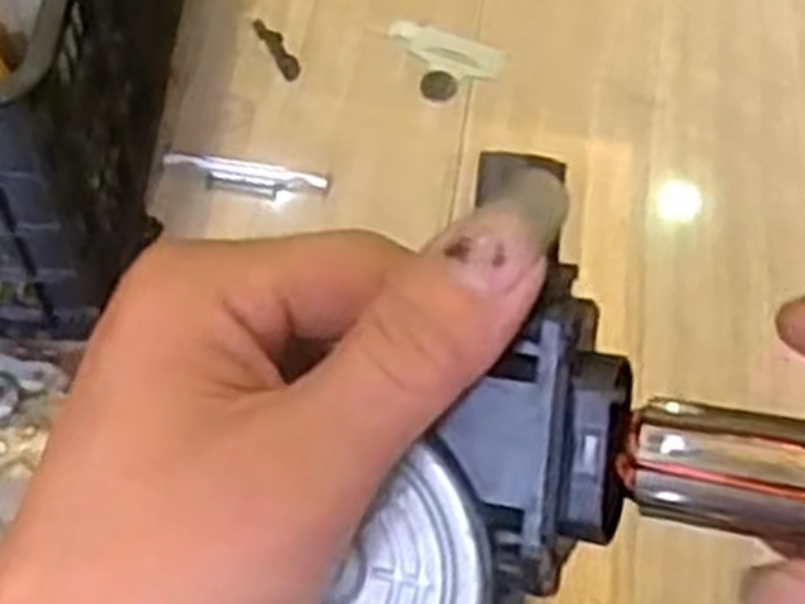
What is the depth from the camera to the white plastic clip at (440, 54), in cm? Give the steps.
Opposite edges: (388, 32), (501, 71)
Real size across the view ≈ 9.9 cm
Apparent size = √((501 − 388)² + (71 − 32)²) = 120 px
Focal length ≈ 1200 px
Depth = focal length × real size ÷ apparent size = 1200 × 9.9 ÷ 120 = 99.0 cm
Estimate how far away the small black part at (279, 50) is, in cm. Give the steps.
Opposite edges: (257, 18), (296, 80)
Real size across the view ≈ 6.0 cm
Apparent size = √((296 − 257)² + (80 − 18)²) = 73 px
Depth = focal length × real size ÷ apparent size = 1200 × 6.0 ÷ 73 = 98.6 cm
